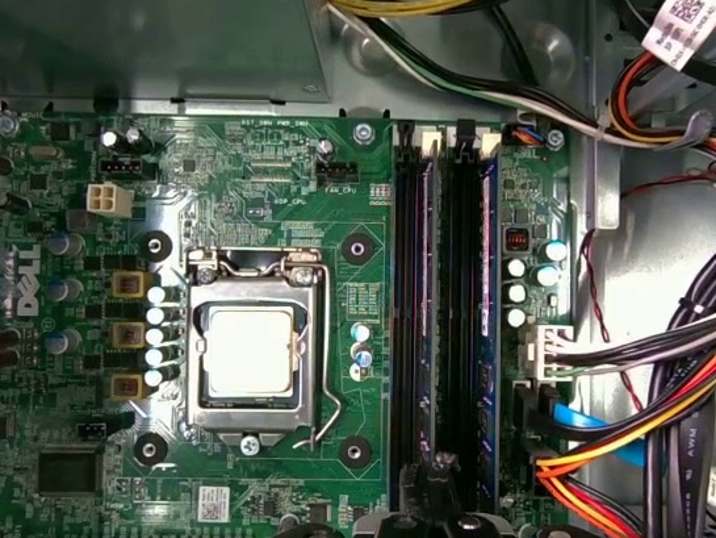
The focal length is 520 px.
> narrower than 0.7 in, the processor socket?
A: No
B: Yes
A
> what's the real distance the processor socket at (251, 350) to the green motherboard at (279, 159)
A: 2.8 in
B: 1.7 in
A
